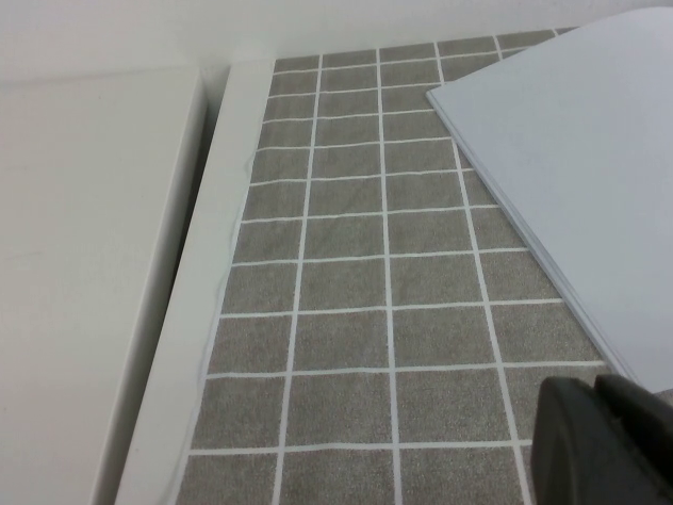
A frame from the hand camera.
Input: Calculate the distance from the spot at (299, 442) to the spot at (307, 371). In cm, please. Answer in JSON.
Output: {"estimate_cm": 3.7}
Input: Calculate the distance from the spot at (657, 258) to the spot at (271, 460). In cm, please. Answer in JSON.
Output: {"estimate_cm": 22.4}
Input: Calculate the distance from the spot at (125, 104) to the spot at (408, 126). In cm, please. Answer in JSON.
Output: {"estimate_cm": 22.9}
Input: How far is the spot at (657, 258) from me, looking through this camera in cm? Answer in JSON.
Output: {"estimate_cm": 34.0}
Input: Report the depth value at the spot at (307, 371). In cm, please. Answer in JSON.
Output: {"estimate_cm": 30.3}
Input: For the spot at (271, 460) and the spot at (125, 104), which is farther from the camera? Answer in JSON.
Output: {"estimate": "spot at (125, 104)"}
